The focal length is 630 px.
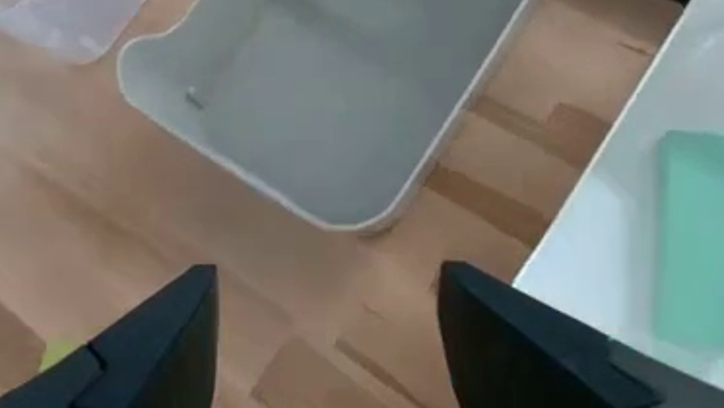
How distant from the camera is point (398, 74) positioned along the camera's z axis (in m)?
0.33

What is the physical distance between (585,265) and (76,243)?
0.859ft

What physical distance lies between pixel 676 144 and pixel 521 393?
9.95 inches

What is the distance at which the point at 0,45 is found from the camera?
1.211 feet

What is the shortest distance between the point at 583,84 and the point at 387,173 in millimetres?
105

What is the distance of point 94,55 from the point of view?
35.3 cm

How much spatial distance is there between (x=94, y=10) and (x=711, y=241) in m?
0.32

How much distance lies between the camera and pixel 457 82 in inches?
12.96

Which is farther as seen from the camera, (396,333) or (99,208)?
(99,208)

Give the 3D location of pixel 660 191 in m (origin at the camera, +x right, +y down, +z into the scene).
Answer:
(0.132, -0.006, 0.302)

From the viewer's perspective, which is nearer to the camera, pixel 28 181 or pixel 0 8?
pixel 28 181

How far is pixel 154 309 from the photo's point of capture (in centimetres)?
8.3

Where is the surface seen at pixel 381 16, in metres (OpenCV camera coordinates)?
(0.010, -0.101, 0.342)

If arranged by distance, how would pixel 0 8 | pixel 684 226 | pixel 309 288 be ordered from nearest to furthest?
pixel 684 226 → pixel 309 288 → pixel 0 8

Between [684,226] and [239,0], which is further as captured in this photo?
[239,0]

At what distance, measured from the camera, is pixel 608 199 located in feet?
1.01

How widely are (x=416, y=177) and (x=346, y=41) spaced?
124 mm

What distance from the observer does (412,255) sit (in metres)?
0.32

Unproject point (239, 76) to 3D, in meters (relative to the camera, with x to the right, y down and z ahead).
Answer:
(-0.068, -0.070, 0.342)

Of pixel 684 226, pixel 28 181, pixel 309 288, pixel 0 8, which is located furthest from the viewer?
pixel 0 8

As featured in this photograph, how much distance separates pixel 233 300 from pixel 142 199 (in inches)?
3.06

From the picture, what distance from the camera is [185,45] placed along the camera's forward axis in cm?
30.3

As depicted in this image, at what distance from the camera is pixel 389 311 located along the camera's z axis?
1.027 feet
